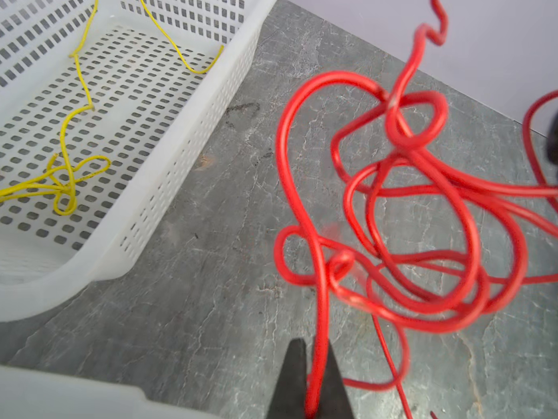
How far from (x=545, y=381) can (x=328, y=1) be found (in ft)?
1.816

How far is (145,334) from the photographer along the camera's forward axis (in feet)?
0.710

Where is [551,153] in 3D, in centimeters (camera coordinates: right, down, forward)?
(6.6, -1.3, 5.8)

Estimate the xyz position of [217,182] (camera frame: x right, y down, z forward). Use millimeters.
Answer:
(-60, -26, 276)

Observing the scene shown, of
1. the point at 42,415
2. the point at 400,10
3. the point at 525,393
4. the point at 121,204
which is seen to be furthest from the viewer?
the point at 400,10

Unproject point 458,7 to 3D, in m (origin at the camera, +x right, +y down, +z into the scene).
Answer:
(0.259, -0.272, 0.355)

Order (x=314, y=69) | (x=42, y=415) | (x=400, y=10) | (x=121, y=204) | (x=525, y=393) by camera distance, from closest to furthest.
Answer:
(x=42, y=415) < (x=121, y=204) < (x=525, y=393) < (x=314, y=69) < (x=400, y=10)

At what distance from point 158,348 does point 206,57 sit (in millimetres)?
305

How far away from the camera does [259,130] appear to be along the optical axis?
30.8 centimetres

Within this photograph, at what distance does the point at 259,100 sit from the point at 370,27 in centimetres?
27.2

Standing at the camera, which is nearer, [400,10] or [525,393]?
[525,393]

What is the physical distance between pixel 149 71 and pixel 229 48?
167 mm

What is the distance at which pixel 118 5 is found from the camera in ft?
1.144

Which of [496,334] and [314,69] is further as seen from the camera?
[314,69]

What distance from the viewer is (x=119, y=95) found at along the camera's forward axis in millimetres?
305

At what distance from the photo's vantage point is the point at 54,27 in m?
0.309

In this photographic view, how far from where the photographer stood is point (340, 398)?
0.066 m

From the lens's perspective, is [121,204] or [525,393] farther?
[525,393]

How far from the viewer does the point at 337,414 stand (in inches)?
2.45

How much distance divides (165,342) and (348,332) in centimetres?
14.4

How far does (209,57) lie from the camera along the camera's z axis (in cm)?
34.4

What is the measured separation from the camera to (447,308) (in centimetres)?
6.7

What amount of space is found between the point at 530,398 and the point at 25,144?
492mm
